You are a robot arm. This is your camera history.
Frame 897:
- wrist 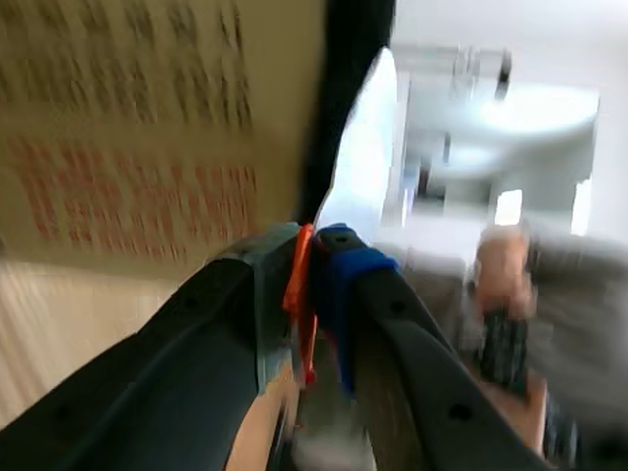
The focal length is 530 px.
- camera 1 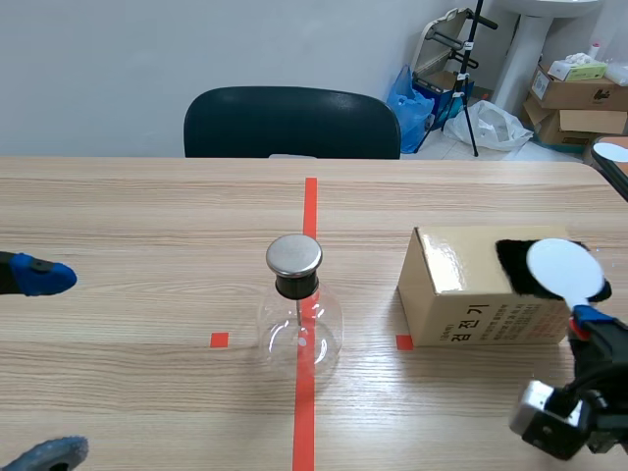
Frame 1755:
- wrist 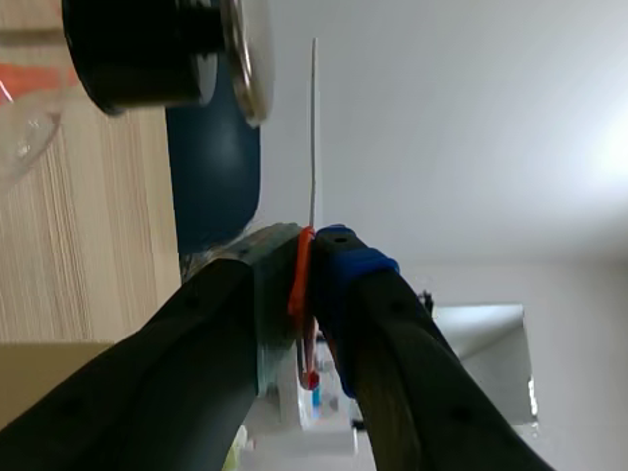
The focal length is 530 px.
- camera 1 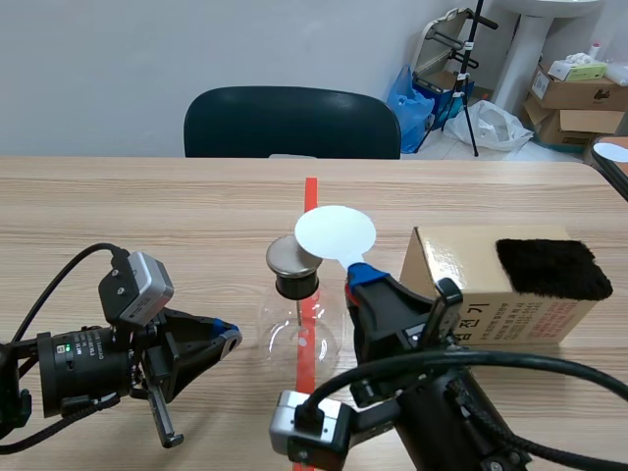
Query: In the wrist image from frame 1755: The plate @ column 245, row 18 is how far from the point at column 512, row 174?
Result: Approx. 187 centimeters
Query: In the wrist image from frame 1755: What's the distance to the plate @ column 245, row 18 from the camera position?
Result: Approx. 12 centimeters
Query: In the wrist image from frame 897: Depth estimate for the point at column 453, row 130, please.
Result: Approx. 289 centimeters
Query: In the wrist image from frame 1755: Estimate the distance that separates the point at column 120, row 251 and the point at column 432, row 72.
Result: Approx. 114 centimeters
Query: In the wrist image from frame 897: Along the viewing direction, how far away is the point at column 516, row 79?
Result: Approx. 243 centimeters
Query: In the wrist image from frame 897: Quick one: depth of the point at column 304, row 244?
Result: Approx. 11 centimeters
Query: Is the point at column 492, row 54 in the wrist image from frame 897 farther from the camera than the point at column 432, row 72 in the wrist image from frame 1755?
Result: Yes
